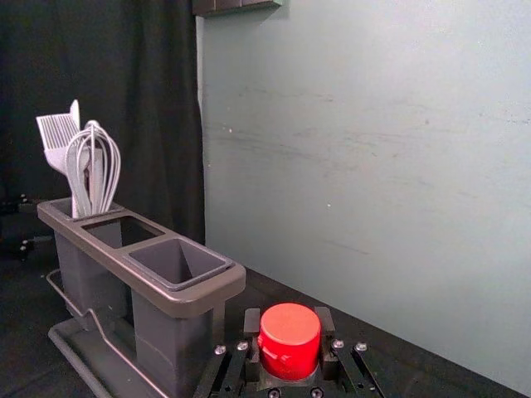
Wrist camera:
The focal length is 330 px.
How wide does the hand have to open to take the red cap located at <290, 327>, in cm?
2.4 centimetres
